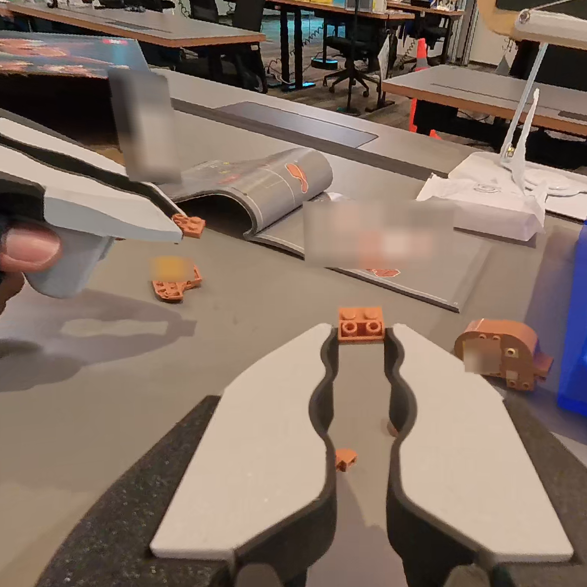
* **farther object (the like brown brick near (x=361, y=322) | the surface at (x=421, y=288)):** The surface at (x=421, y=288).
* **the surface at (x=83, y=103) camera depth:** 61.4 centimeters.
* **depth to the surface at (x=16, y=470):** 19.8 centimeters.
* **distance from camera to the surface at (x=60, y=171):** 21.1 centimeters.
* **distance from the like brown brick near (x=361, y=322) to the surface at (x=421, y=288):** 19.3 centimeters.
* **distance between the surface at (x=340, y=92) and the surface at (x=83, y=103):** 491.5 centimeters.
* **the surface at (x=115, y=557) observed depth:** 6.1 centimeters.
